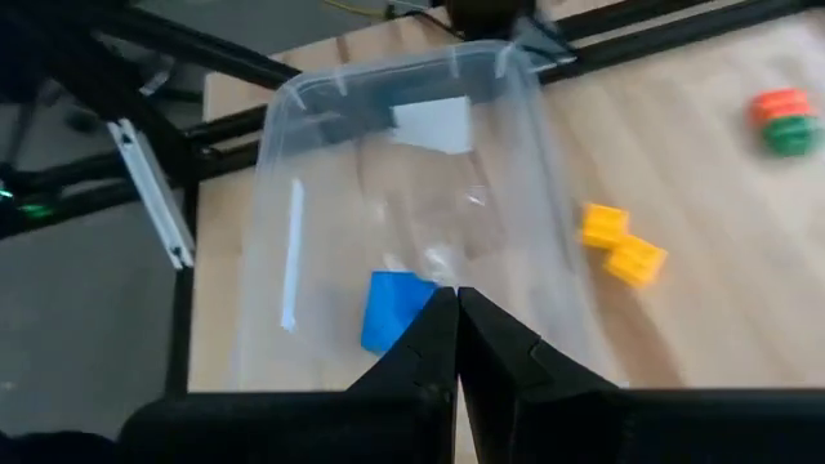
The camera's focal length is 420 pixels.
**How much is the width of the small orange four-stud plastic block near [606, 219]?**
3.4 centimeters.

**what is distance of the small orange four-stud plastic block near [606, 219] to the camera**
35.0 centimeters.

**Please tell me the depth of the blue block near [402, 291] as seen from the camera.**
34.2 centimeters.

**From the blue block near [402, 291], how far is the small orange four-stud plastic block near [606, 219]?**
18.0 centimeters.

